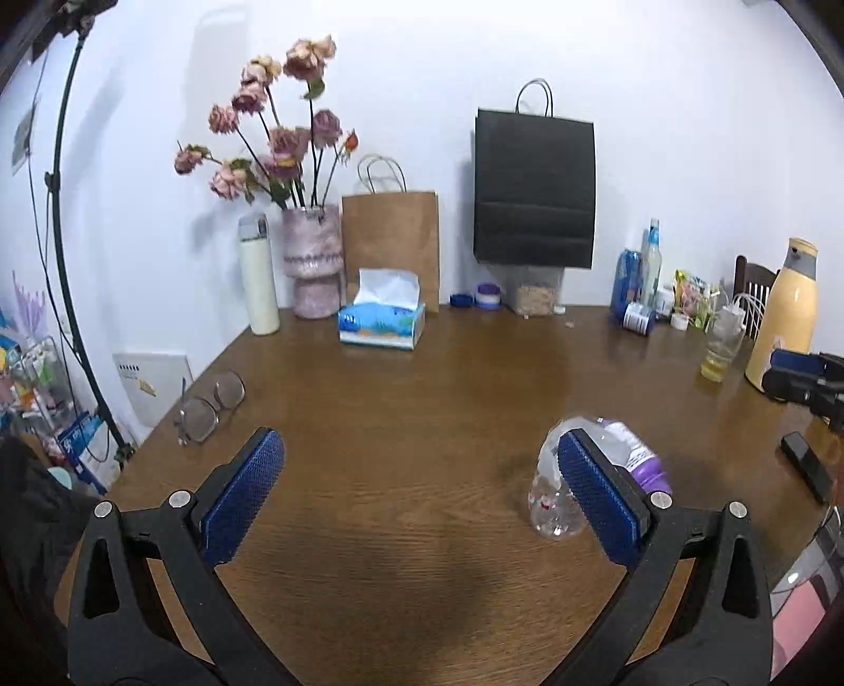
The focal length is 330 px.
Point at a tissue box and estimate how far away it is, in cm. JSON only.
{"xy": [367, 322], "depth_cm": 53.8}
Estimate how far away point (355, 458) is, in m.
0.315
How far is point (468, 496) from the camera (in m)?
0.271
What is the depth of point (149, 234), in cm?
66.2
